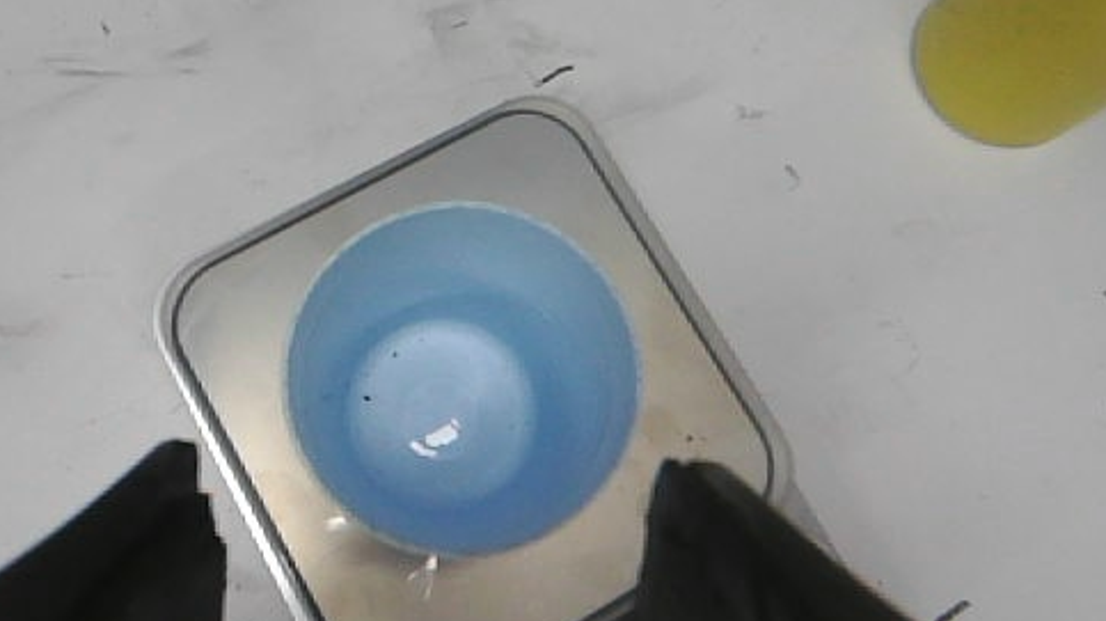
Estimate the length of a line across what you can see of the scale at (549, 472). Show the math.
Actual size ≈ 14.2 cm
Endpoints: (291, 605), (741, 374)
Apparent size = sqrt((741 - 291)^2 + (605 - 374)^2) = 506 px
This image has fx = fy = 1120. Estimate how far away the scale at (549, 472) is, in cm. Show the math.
Distance = focal length * actual size / apparent size = 1120 * 14.2 / 506 = 31.4 cm
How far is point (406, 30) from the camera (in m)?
0.385
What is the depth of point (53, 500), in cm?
33.9
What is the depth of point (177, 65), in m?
0.376
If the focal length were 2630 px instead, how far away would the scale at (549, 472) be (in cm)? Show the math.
Distance = focal length * actual size / apparent size = 2630 * 14.2 / 506 = 73.8 cm
